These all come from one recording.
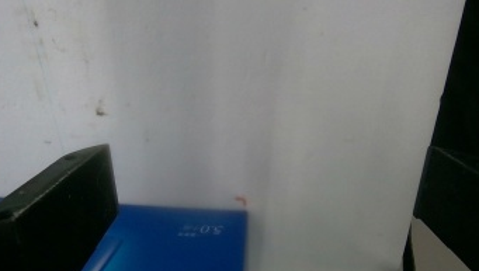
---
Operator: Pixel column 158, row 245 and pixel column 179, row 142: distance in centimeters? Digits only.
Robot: 8.0
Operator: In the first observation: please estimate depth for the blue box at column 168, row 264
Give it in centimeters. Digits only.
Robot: 20.6
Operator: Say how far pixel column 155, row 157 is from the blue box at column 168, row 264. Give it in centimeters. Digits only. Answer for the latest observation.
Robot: 8.7
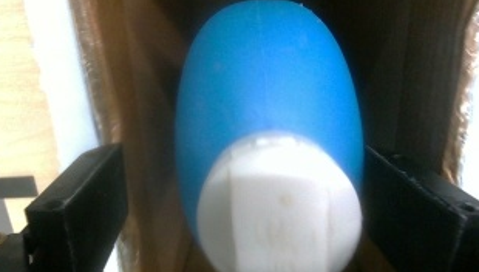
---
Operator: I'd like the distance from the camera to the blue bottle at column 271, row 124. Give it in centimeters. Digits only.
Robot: 6.6
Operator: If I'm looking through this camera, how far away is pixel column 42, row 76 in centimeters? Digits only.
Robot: 26.1
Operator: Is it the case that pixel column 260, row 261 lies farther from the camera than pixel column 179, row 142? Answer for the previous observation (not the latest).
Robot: yes
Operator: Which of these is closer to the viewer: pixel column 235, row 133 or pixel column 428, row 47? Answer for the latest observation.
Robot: pixel column 235, row 133
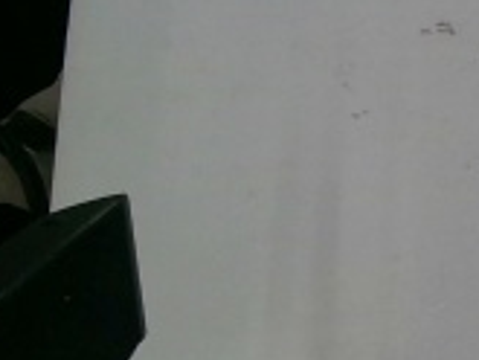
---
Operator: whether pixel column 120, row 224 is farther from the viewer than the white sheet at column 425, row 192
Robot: no
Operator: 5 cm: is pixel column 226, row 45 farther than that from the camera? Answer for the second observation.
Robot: yes
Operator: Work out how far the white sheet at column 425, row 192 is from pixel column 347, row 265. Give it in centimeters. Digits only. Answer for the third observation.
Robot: 4.6
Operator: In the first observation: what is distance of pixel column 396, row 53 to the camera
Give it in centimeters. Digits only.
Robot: 21.2
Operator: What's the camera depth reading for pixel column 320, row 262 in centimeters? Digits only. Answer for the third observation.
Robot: 25.9
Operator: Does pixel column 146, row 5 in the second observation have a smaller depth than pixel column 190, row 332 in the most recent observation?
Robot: yes
